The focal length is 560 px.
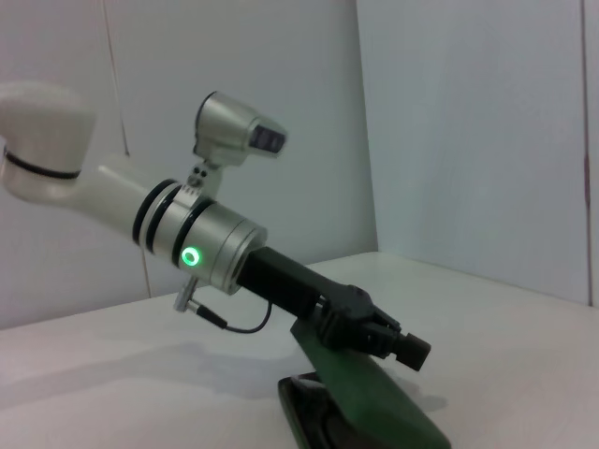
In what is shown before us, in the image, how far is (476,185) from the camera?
28.98 inches

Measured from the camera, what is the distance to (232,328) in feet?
2.048

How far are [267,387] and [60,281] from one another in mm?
378

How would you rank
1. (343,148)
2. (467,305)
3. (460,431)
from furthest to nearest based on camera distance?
(343,148) > (467,305) > (460,431)

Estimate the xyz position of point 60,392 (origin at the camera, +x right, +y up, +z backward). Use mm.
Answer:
(-224, -152, -522)

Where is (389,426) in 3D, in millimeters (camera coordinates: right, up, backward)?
(49, -116, -331)

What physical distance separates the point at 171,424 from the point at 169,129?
44.9 centimetres

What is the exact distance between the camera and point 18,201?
70.2cm

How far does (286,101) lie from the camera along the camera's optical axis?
34.17 inches

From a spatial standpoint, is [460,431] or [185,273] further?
[185,273]

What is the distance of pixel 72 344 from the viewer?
0.637m

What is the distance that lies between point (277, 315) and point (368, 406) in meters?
0.354

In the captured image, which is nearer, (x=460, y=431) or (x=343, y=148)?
(x=460, y=431)

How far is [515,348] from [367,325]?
21.8cm

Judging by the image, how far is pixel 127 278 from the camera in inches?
30.79

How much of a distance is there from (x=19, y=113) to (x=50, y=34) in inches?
14.34

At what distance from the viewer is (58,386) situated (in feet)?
1.750

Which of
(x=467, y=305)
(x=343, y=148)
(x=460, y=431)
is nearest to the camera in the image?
(x=460, y=431)

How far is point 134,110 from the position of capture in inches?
29.79

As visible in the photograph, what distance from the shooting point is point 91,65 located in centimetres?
72.2

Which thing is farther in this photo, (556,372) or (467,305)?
(467,305)

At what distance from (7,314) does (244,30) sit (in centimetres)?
49.3

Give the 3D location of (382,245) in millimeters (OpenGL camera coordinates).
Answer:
(131, -33, -967)
